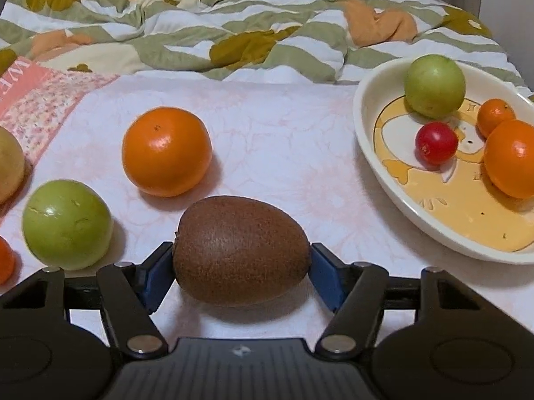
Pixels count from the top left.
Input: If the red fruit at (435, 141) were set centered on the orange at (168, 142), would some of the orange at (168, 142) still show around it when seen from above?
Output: Yes
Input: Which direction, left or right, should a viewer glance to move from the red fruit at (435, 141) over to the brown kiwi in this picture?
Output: Left
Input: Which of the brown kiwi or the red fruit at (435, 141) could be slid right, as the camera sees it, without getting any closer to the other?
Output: The red fruit
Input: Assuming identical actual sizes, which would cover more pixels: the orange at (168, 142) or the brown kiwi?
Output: The brown kiwi
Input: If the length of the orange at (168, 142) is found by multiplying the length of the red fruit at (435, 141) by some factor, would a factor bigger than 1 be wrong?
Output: No
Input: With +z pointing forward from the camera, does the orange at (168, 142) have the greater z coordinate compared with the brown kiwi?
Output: Yes
